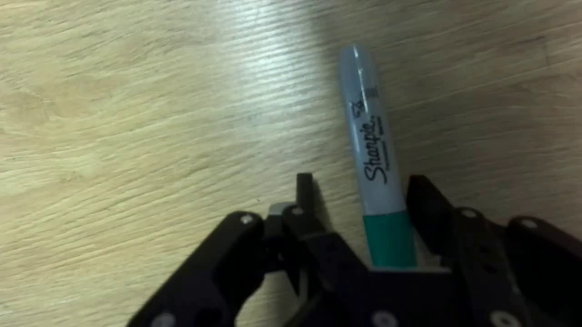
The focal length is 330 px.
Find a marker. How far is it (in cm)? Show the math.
Position in the image: (387, 220)
Endpoints: (355, 160), (394, 153)
Apparent size = √((394 - 355)² + (160 - 153)²) = 40 px
True size ≈ 1.9 cm
Depth = focal length · true size / apparent size = 330 · 1.9 / 40 = 15.7 cm
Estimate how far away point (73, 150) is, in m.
0.20
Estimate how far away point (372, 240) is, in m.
0.16
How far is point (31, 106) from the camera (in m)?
0.20
